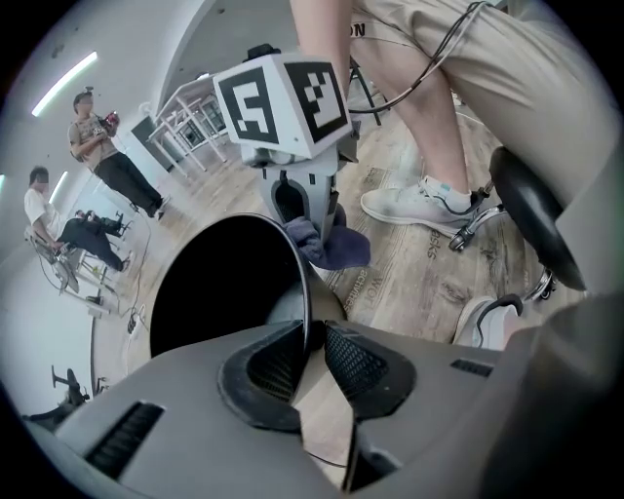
Q: Depth reading at the spot at (360, 199)? Roughly is fine.
A: 0.45 m
Q: distance from camera to the spot at (332, 352)? Roughly is fine.
A: 0.09 m
Q: What's the range from the camera to the spot at (332, 196)? Roughly is fine.
A: 0.15 m
Q: which is deeper the spot at (371, 138) or the spot at (308, 170)
A: the spot at (371, 138)
Q: Say whether the spot at (232, 170) sits closer to the lens than the spot at (390, 201) does.
A: no
Q: How far does the spot at (390, 201) sit from the spot at (371, 138)? Roughly is fine.
A: 0.54 m
Q: So how far is the spot at (360, 199) from the spot at (308, 170)? Roughly is fine.
A: 0.37 m
